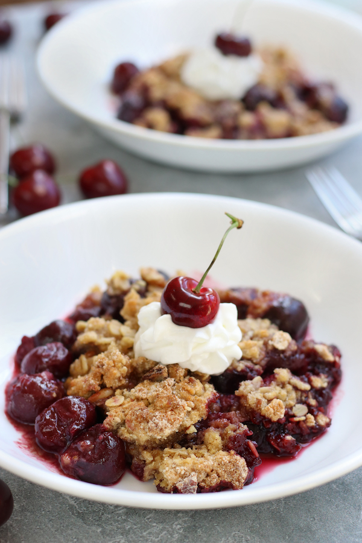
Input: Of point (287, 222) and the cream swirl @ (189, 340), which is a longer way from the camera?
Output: Point (287, 222)
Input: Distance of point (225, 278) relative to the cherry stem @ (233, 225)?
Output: 84 mm
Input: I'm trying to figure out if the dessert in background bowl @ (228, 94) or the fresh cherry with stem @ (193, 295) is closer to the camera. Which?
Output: The fresh cherry with stem
